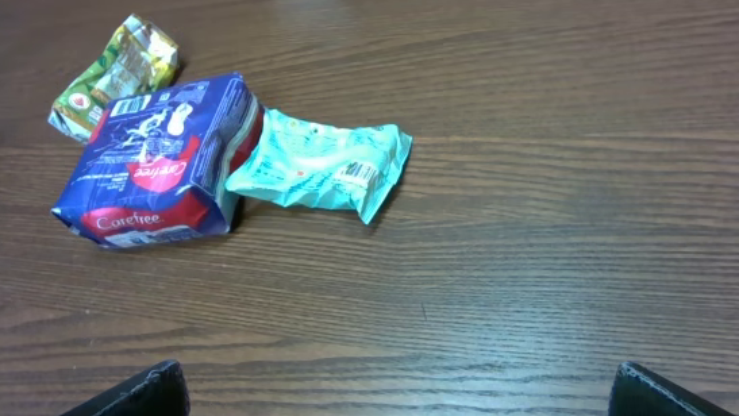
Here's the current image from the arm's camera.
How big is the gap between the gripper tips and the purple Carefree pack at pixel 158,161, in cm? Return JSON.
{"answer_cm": 27.7}

